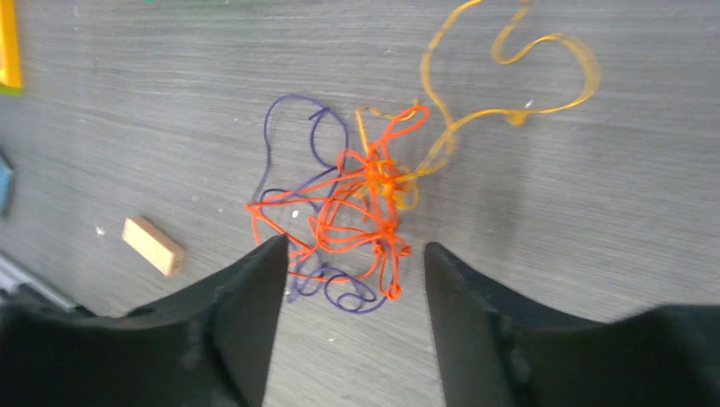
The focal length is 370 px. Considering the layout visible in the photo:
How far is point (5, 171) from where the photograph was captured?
495 mm

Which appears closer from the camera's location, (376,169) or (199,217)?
(376,169)

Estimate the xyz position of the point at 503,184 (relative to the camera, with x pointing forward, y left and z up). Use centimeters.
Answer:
(20.7, -8.0, 1.2)

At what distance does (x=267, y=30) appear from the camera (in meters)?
0.279

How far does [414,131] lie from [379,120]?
0.026m

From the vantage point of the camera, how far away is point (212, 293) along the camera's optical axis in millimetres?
87

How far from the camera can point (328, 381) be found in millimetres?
274

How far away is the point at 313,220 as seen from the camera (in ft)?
0.889

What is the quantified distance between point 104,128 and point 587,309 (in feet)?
1.535

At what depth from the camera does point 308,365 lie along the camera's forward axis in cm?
28.2

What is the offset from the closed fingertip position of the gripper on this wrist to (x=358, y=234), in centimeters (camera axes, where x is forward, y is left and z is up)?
(10.4, -0.1, -0.4)

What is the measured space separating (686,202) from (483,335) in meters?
0.160

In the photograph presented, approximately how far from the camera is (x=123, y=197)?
0.384 meters

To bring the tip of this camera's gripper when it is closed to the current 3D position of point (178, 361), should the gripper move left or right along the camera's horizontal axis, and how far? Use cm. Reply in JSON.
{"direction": "left", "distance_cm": 2.7}

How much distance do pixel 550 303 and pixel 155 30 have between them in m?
0.395

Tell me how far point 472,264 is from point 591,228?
0.065m

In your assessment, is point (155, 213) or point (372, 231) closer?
point (372, 231)

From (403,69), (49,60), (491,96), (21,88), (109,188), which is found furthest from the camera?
(21,88)

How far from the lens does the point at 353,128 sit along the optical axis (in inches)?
9.85

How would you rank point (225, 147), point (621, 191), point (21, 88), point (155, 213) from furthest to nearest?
point (21, 88), point (155, 213), point (225, 147), point (621, 191)

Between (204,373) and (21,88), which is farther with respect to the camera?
(21,88)

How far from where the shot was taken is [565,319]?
0.071 m

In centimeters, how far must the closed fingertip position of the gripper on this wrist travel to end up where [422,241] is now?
9.3

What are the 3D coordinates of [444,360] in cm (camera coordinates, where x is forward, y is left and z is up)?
(10.9, -2.5, -4.7)

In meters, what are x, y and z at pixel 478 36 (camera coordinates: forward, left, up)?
(0.209, -0.066, 0.096)

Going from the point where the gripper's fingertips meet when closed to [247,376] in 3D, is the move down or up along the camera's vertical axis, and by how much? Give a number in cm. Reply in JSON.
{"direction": "down", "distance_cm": 2.8}
